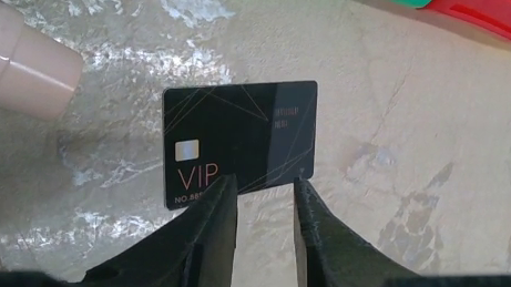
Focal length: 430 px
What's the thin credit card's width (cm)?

Approx. 5.2 centimetres.

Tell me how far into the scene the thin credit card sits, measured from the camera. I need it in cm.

Approx. 20.8 centimetres.

